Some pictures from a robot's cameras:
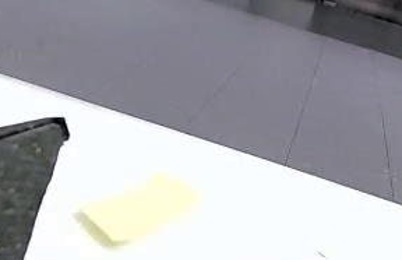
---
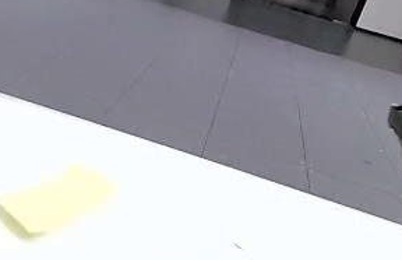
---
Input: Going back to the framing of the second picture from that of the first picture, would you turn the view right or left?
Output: right
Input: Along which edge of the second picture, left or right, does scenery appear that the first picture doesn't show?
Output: right
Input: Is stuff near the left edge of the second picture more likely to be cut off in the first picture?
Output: no
